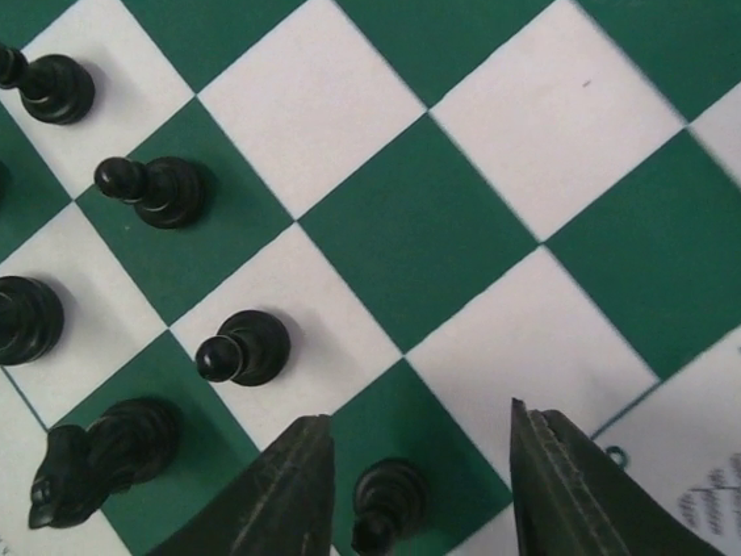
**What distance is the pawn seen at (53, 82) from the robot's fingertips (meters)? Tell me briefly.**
0.110 metres away.

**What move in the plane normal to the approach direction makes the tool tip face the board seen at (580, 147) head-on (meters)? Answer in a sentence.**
Move 0.030 metres right and 0.040 metres up.

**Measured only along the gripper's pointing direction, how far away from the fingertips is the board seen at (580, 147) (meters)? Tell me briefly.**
0.044 metres in the pointing direction.

